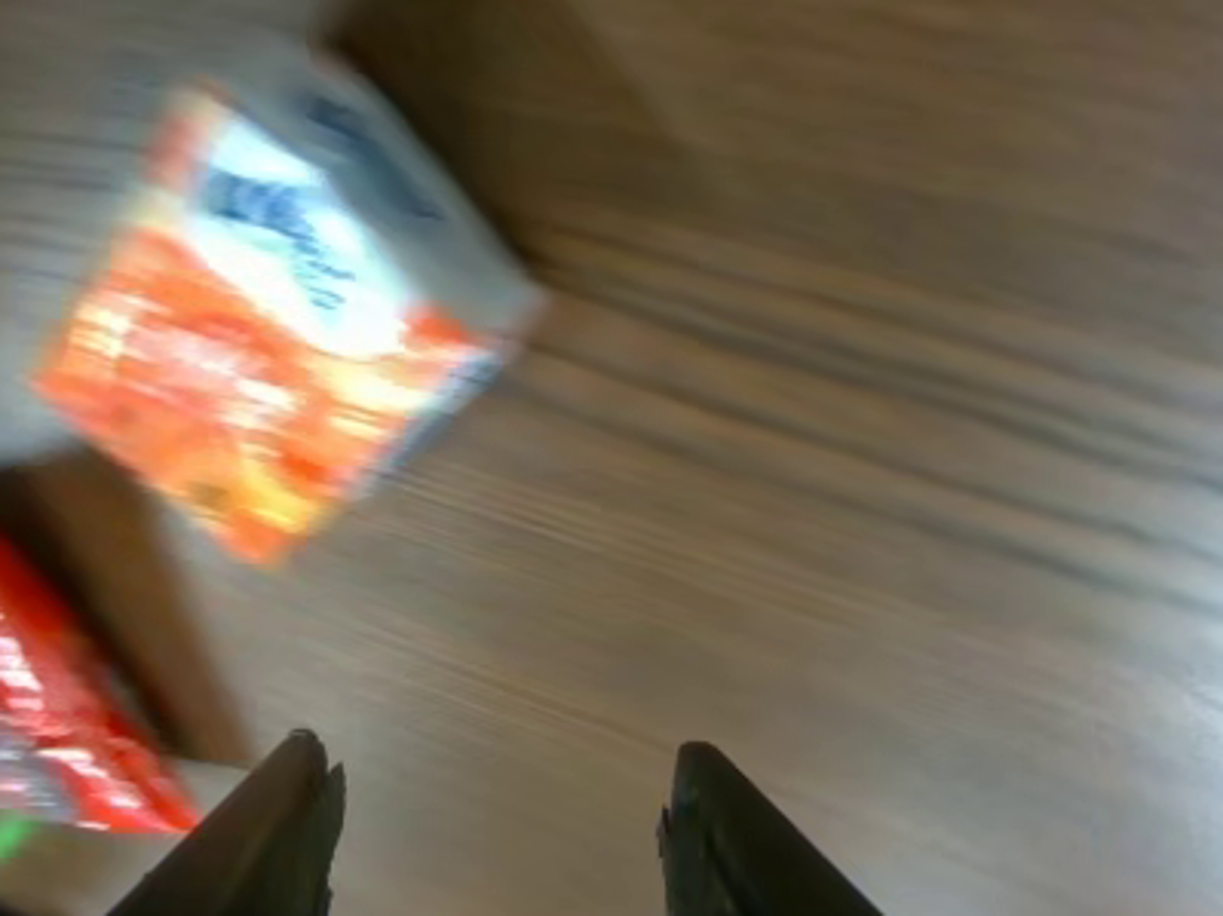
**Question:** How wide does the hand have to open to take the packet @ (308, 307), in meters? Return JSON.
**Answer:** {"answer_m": 0.053}

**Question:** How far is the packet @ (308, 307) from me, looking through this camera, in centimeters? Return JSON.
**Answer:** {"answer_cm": 14.0}

